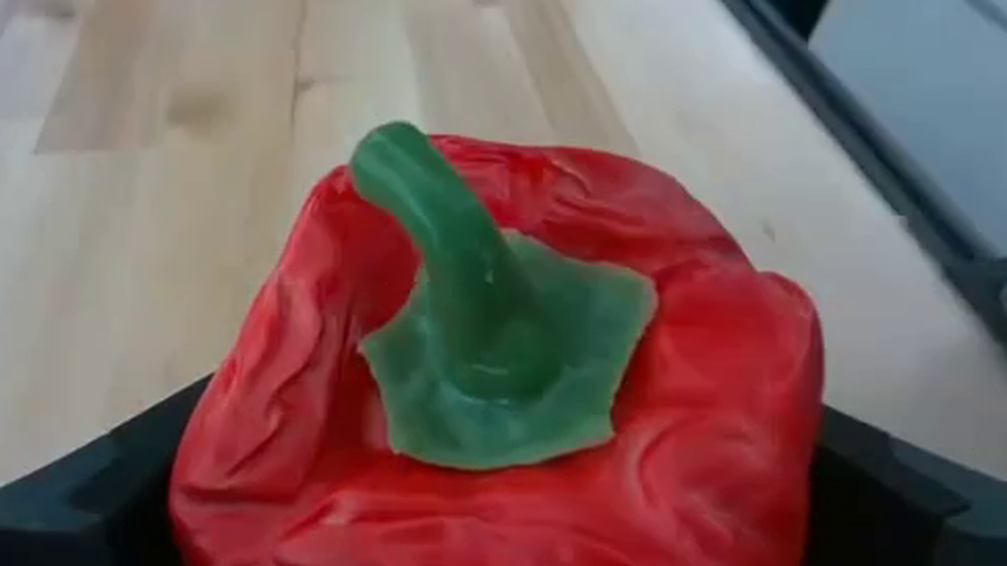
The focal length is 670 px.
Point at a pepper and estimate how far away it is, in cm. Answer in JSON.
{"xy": [500, 442], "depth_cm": 6.9}
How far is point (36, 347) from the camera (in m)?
0.185
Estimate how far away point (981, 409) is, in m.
0.180
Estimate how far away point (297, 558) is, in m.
0.062
